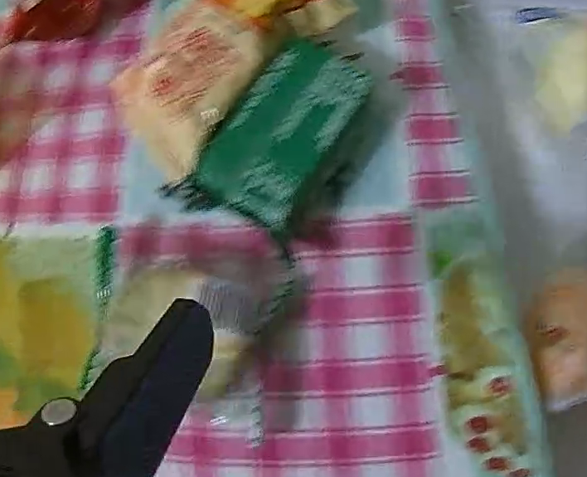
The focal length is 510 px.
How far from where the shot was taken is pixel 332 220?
0.201 meters

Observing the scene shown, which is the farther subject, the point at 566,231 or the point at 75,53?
the point at 75,53

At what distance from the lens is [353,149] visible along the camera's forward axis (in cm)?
20.8

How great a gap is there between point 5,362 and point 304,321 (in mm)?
142

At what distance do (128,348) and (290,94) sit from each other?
0.113 meters

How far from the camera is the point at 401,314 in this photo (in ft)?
0.621

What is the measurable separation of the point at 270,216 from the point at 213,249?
1.49 inches

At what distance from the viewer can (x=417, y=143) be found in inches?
8.06

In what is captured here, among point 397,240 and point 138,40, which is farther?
point 138,40

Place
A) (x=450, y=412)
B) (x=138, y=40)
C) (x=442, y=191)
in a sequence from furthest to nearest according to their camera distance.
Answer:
(x=138, y=40), (x=442, y=191), (x=450, y=412)

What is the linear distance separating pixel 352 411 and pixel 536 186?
0.382ft

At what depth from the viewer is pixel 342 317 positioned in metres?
0.192

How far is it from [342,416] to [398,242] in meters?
0.071

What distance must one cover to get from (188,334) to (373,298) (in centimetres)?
10.1

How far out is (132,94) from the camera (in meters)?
0.202

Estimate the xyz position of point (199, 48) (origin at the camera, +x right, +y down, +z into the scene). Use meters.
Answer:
(-0.039, -0.072, 0.188)

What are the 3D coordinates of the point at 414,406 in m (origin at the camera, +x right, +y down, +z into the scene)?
(0.043, 0.064, 0.180)

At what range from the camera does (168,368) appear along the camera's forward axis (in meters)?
0.097

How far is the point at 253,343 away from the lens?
0.582 ft

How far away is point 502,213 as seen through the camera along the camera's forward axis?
0.190m

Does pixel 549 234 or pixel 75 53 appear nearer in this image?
pixel 549 234

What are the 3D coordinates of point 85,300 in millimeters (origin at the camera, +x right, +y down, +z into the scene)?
(-90, 29, 207)

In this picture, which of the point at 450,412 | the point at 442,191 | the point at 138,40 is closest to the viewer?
the point at 450,412
